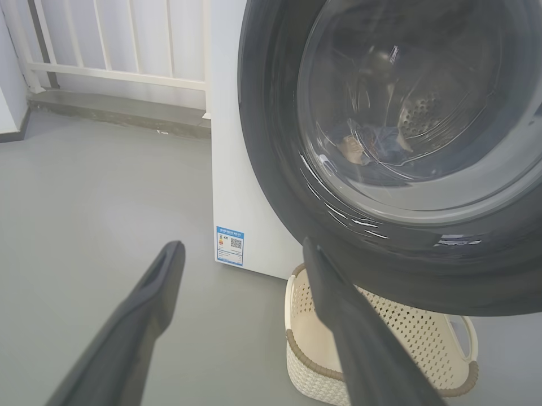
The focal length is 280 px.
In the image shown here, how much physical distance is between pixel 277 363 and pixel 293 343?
5.94 inches

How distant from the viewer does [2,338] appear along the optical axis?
1.608 ft

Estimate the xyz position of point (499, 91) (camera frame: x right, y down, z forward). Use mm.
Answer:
(317, -154, 395)

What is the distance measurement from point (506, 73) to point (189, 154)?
3.717 feet

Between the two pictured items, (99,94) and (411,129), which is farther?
(99,94)

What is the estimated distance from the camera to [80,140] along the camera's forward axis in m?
1.338

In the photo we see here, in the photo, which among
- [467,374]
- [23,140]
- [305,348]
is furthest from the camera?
[23,140]

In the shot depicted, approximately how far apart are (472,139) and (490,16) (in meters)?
0.162

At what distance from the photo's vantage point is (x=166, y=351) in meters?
0.513

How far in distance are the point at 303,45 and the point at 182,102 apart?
1.230m

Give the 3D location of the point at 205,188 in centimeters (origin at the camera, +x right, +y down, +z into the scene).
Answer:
(-24.7, -5.5, 104.1)

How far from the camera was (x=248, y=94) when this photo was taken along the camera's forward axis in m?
0.439

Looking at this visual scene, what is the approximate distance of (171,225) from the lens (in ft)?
2.770

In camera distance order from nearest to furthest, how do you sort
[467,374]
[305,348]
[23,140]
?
[467,374], [305,348], [23,140]

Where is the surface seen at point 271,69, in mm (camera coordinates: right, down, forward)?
(2, -198, 416)

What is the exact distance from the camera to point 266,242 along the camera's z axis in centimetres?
62.2

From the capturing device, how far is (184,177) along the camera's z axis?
1103mm

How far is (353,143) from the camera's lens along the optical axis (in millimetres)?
484

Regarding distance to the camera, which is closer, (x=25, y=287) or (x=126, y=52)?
(x=25, y=287)

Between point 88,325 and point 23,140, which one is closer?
point 88,325

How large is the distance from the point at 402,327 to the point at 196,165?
0.961 m

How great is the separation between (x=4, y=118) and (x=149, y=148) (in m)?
0.712

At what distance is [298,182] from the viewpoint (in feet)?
1.635
